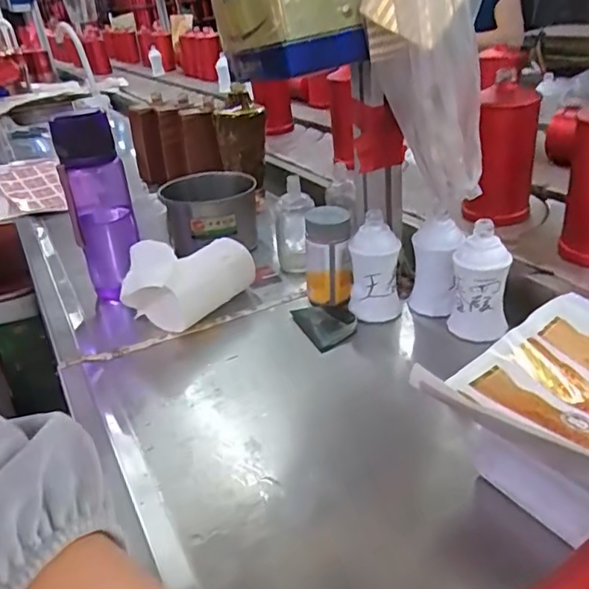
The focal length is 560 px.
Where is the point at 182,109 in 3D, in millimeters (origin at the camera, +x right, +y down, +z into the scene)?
(-203, -334, 1005)

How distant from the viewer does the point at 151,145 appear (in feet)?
3.769

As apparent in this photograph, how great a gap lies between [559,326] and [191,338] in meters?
0.373

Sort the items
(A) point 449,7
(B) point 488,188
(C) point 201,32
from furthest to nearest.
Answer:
(C) point 201,32 → (B) point 488,188 → (A) point 449,7

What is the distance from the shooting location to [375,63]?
0.528 meters

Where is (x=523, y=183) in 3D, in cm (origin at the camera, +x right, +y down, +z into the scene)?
(30.5, -14.8, 74.1)

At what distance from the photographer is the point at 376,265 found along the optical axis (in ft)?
1.942

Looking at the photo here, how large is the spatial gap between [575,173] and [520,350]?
292 mm

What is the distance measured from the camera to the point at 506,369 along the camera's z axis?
42.4cm

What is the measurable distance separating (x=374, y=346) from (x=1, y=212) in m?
0.844

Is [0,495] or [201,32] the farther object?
[201,32]

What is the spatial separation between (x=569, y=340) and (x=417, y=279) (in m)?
0.198

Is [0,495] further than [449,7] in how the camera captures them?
No

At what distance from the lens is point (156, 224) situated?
0.748 m

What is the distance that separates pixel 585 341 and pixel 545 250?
251 millimetres

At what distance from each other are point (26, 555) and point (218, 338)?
0.415 meters

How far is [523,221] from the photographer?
0.742 m

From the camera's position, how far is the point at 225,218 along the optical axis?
0.754m

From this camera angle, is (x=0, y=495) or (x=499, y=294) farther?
(x=499, y=294)

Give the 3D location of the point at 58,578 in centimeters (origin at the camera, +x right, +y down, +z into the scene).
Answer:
(-8.9, 10.8, 21.0)

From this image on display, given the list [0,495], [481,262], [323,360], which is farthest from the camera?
[323,360]

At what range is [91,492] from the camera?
24.3 cm

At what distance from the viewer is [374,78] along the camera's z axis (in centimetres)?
56.3
